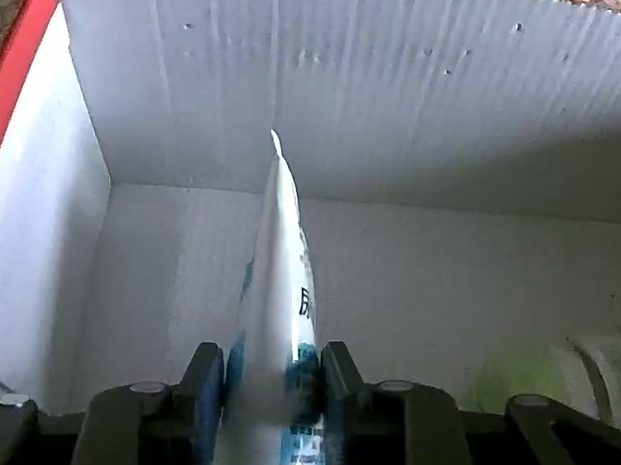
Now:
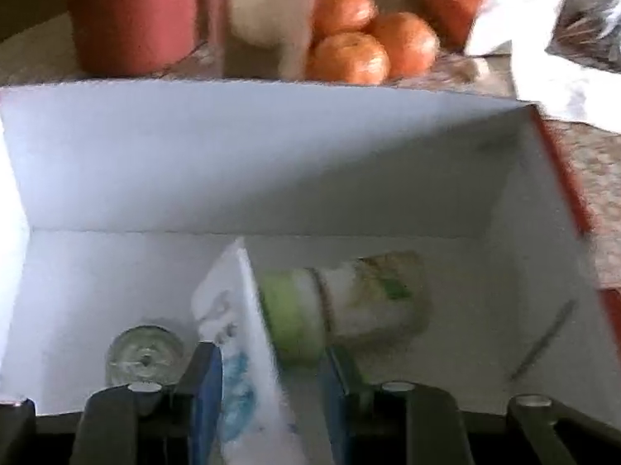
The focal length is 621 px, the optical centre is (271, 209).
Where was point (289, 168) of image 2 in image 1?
[532, 129]
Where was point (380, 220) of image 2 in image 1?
out of view
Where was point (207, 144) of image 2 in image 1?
[421, 81]
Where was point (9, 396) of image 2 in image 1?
hidden
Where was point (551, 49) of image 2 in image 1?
out of view
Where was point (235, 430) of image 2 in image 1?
out of view
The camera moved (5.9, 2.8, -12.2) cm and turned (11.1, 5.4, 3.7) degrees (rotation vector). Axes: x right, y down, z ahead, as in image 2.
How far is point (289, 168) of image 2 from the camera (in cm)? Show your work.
In image 1: (532, 129)
Lens distortion: too large to triangulate
Depth ≈ 32.5 cm
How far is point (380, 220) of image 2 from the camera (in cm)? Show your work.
In image 1: out of view, so can't triangulate
Depth ≈ 35.5 cm
